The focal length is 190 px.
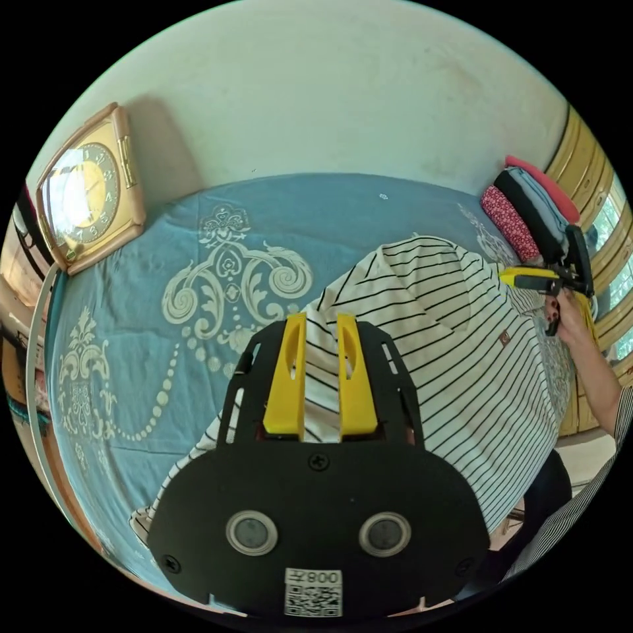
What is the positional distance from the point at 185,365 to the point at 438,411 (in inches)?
14.95

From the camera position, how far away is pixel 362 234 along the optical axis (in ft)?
1.153

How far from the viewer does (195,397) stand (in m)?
0.209

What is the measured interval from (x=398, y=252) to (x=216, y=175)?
1.692ft

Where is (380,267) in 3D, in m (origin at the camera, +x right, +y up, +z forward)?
(0.102, 0.092, 0.293)

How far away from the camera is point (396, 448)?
0.161 feet

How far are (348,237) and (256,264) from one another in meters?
0.183

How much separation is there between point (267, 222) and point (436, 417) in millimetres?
460

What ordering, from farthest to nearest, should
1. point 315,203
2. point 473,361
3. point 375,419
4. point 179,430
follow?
point 315,203, point 473,361, point 179,430, point 375,419

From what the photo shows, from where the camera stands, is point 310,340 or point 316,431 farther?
point 310,340

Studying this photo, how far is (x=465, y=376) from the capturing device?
0.252 metres

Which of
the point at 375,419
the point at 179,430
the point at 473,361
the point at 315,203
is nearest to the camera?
the point at 375,419

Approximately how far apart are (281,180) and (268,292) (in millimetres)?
361

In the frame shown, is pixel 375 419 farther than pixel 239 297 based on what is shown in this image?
No

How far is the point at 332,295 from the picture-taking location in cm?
27.6

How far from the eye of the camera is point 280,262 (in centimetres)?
30.3

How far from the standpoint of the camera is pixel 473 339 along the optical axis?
0.927ft

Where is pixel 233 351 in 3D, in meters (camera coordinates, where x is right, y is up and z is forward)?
(-0.120, -0.040, 0.240)

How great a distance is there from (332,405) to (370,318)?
136 mm

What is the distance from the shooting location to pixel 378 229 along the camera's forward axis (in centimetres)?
36.5

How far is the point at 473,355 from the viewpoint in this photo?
27.0cm

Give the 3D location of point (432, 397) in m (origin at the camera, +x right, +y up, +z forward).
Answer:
(0.168, -0.111, 0.234)

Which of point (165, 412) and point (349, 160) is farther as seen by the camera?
point (349, 160)
